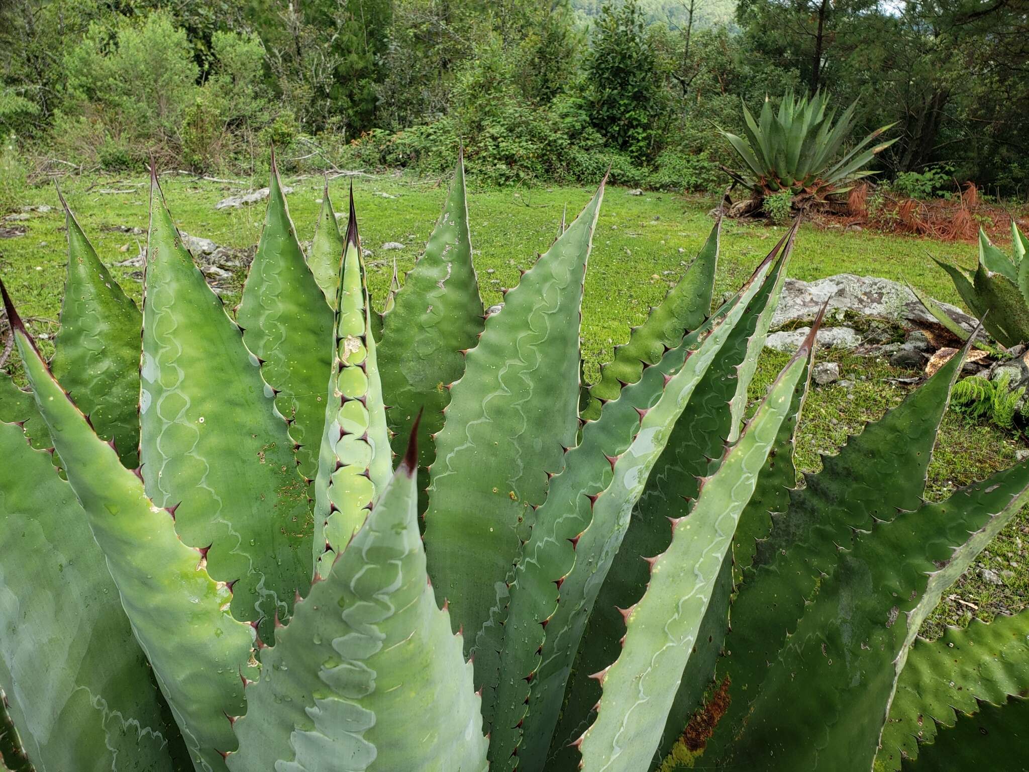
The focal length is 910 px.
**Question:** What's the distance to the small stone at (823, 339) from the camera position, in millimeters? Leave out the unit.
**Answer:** 4827

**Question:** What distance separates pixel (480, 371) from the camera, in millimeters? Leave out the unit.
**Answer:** 2134

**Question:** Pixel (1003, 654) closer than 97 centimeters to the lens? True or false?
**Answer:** False.

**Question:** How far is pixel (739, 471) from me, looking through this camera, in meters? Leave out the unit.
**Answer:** 1.924

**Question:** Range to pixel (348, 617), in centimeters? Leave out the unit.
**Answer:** 179.5

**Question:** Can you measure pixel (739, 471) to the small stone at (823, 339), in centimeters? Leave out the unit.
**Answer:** 315.8

